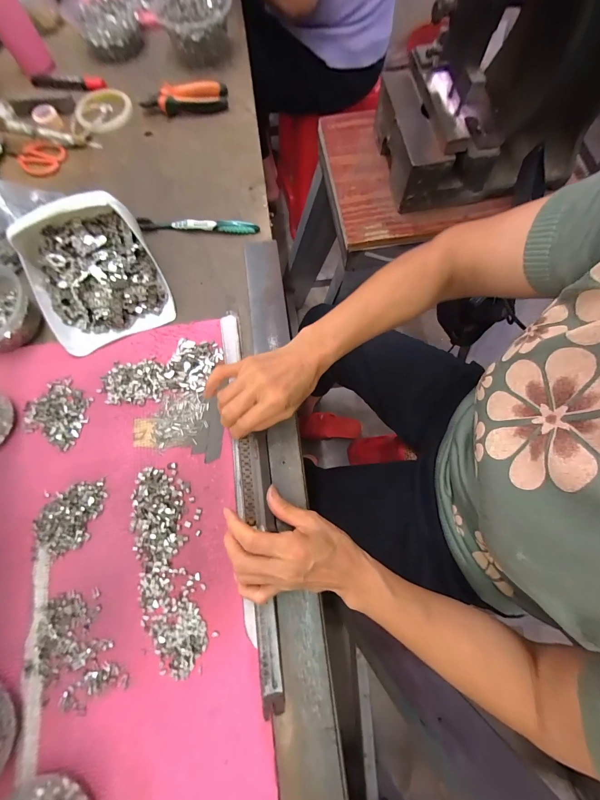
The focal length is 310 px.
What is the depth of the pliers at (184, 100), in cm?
54.6
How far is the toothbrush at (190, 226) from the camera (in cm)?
46.7
